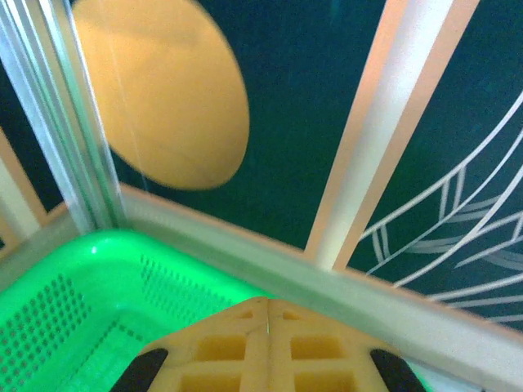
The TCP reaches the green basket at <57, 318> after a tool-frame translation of 19.9 cm left, 17.1 cm down and 15.6 cm forward.
